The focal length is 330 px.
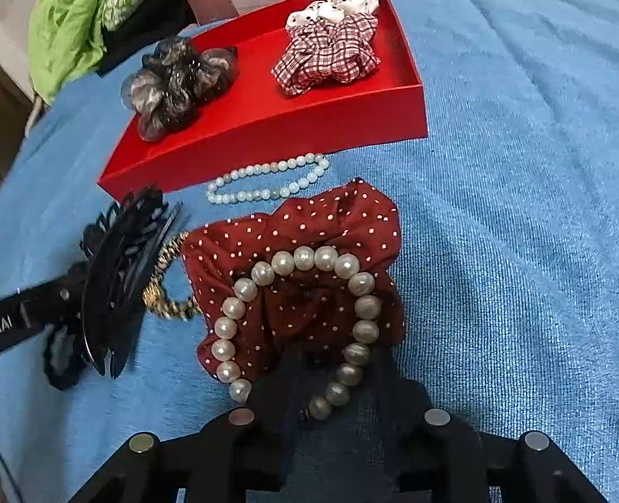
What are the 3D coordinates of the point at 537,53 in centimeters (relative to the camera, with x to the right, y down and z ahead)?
(16.9, -15.5, 17.6)

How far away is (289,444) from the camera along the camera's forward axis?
0.073m

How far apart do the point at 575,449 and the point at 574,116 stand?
18.0cm

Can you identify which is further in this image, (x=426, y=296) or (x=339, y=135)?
(x=339, y=135)

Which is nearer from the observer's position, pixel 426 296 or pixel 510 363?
pixel 510 363

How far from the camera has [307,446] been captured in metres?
0.112

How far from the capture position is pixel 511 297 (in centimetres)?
11.2

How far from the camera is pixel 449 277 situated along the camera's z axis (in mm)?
126

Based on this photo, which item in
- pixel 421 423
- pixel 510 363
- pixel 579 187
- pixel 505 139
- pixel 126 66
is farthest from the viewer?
pixel 126 66

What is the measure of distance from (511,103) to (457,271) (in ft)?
0.407

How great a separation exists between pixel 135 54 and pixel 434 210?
2.120ft

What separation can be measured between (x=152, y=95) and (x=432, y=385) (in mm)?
297

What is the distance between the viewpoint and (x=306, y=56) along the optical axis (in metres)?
0.204

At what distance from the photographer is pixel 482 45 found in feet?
0.656

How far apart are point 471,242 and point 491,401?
0.067m

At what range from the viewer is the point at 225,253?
136mm

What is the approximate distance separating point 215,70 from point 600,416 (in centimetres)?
34.1

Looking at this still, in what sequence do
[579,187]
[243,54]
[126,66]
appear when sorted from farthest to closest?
[126,66] > [243,54] > [579,187]

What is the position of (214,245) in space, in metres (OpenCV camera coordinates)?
(-0.041, -0.003, 0.139)

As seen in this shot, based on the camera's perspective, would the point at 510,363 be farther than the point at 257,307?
No

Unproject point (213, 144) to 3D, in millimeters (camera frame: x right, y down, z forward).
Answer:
(-57, -63, 186)

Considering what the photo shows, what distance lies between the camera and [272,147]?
0.186 m

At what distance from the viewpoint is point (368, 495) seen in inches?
3.68
